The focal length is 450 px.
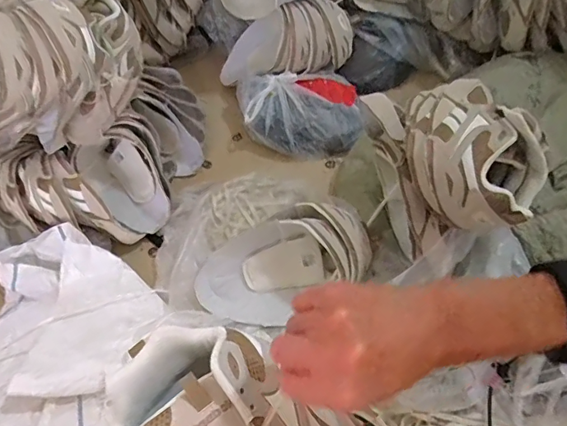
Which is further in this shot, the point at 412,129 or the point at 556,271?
the point at 412,129

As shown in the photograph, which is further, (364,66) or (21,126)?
(364,66)

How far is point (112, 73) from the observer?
76.9 centimetres

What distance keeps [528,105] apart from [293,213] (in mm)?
494

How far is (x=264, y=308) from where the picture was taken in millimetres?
758

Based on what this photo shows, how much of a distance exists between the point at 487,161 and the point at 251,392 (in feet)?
1.36

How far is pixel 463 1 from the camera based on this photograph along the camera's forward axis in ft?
3.04

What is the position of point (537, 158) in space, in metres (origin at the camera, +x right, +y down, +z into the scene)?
(0.321, -0.069, 0.564)

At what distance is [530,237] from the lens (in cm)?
68.1

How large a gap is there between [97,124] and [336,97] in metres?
0.48

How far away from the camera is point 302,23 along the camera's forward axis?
36.73 inches

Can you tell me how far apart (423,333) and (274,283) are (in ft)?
1.70

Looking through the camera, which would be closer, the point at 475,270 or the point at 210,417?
the point at 210,417

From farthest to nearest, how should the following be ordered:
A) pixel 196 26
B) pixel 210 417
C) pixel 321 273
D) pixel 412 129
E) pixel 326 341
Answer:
1. pixel 196 26
2. pixel 321 273
3. pixel 412 129
4. pixel 210 417
5. pixel 326 341

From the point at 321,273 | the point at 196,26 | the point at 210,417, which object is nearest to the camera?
the point at 210,417

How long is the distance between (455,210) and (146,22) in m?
0.85

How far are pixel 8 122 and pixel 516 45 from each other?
3.065ft

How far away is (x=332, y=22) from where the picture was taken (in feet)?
3.13

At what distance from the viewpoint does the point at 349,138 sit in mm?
920

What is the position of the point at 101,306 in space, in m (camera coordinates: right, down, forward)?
(-0.297, 0.152, 0.727)

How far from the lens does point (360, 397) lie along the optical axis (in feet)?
0.74

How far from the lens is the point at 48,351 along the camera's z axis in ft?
2.14

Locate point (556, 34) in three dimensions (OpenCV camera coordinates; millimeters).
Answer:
(527, -344, 862)
